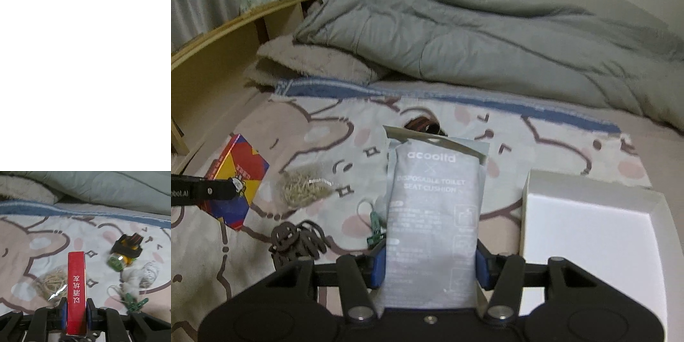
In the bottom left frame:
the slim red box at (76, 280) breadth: 0.017 m
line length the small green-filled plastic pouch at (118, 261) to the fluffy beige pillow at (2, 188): 0.494 m
